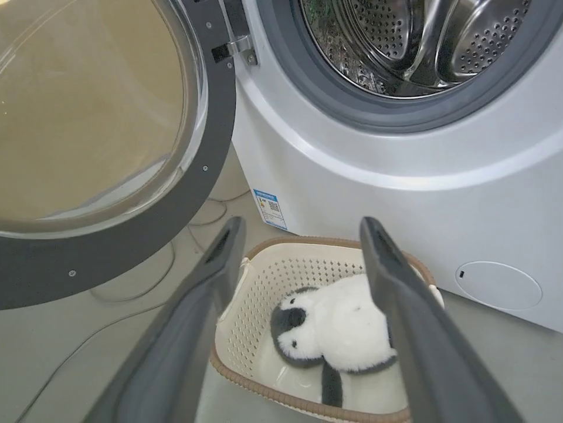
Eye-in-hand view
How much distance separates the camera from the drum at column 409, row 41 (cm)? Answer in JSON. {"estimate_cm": 62.1}
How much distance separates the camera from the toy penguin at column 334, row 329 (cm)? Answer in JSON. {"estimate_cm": 40.8}
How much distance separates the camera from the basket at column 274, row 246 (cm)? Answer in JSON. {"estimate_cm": 50.9}
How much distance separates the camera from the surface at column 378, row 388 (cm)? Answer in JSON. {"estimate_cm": 41.0}
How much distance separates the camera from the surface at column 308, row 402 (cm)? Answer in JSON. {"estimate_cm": 31.6}
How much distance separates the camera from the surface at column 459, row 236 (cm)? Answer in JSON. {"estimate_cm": 39.9}
